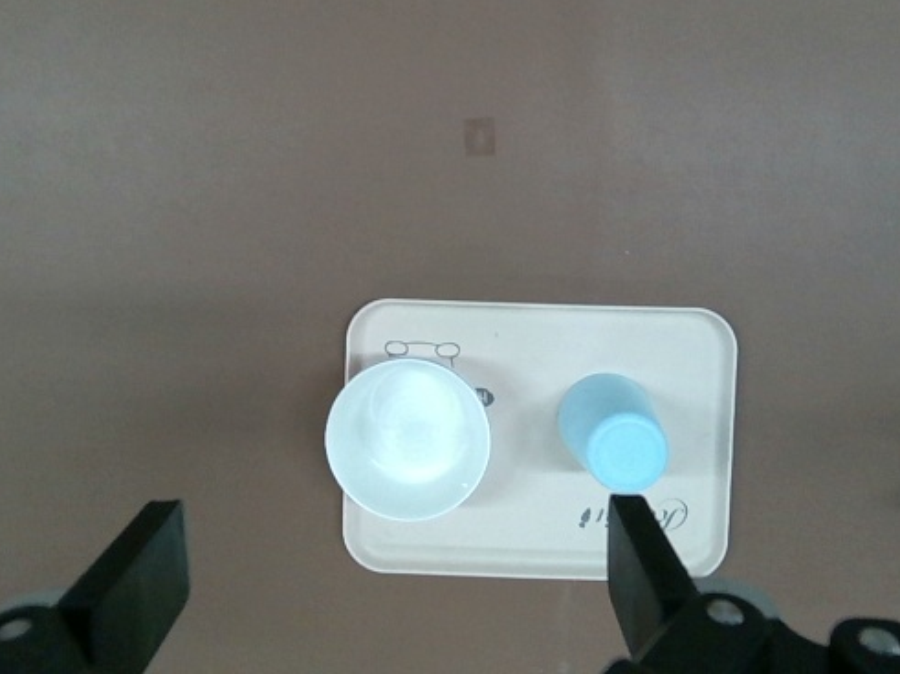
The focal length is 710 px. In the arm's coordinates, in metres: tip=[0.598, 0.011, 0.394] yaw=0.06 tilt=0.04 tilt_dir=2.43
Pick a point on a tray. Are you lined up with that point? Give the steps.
Tray: pixel (697, 343)
Spot straight below the gripper: (449, 291)
Gap right in the picture ≈ 0.195 m
Gap up in the picture ≈ -0.046 m
Picture right, in the arm's axes = (cos(yaw), sin(yaw)) = (cos(0.06), sin(0.06)) = (0.998, 0.060)
Picture up, in the arm's axes = (-sin(yaw), cos(yaw)) = (-0.060, 0.998)
Move = gap right * picture right + gap up * picture up = 0.195 * (0.998, 0.060) + (-0.046) * (-0.060, 0.998) = (0.197, -0.034) m
Target = tip + move = (0.598, 0.011) + (0.197, -0.034) = (0.795, -0.023) m
Length of the move = sqrt(0.197^2 + (-0.034)^2) = 0.200 m
Lined up (within 0.02 m)? 0.200 >= 0.02, so no
